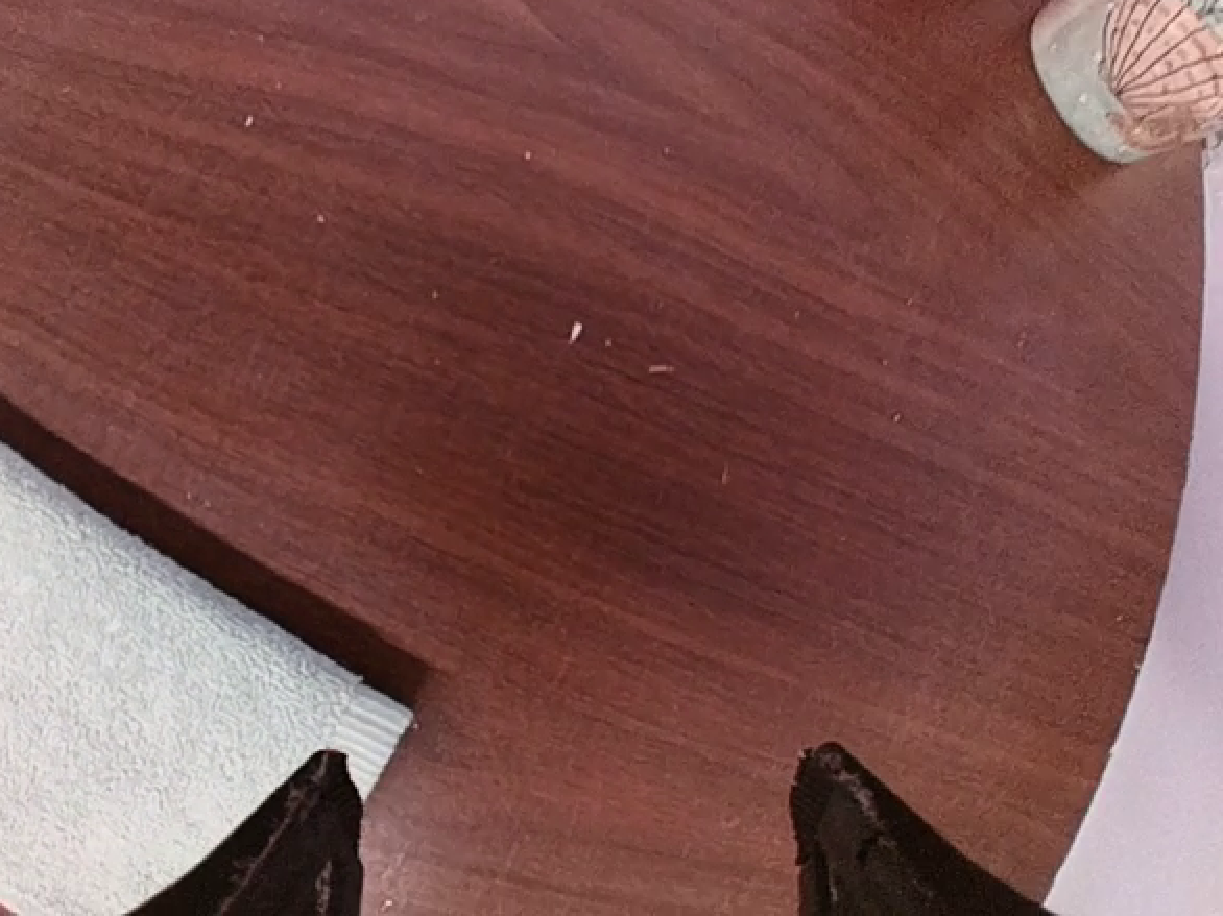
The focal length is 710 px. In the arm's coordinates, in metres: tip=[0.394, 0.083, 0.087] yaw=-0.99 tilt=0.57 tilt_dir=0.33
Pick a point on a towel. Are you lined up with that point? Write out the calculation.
Towel: pixel (92, 712)
Going straight down, the gripper lands at: (528, 674)
Gap right in the picture ≈ -0.116 m
Gap up in the picture ≈ -0.015 m
Picture right, in the arm's axes = (cos(yaw), sin(yaw)) = (cos(-0.99), sin(-0.99)) = (0.549, -0.836)
Picture up, in the arm's axes = (-sin(yaw), cos(yaw)) = (0.836, 0.549)
Move = gap right × picture right + gap up × picture up = -0.116 × (0.549, -0.836) + (-0.015) × (0.836, 0.549) = (-0.076, 0.089) m
New position = tip + move = (0.394, 0.083) + (-0.076, 0.089) = (0.318, 0.172) m
Distance to move = √((-0.076)² + 0.089²) = 0.117 m
Lined up (within 0.02 m)? 0.117 ≥ 0.02, so no
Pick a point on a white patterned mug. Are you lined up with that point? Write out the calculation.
White patterned mug: pixel (1128, 40)
Going straight down, the gripper lands at: (528, 674)
Gap right in the picture ≈ 0.200 m
Gap up in the picture ≈ 0.186 m
Picture right, in the arm's axes = (cos(yaw), sin(yaw)) = (cos(-0.99), sin(-0.99)) = (0.549, -0.836)
Picture up, in the arm's axes = (-sin(yaw), cos(yaw)) = (0.836, 0.549)
Move = gap right × picture right + gap up × picture up = 0.200 × (0.549, -0.836) + 0.186 × (0.836, 0.549) = (0.265, -0.065) m
New position = tip + move = (0.394, 0.083) + (0.265, -0.065) = (0.659, 0.018) m
Distance to move = √(0.265² + (-0.065)²) = 0.273 m
Lined up (within 0.02 m)? 0.273 ≥ 0.02, so no
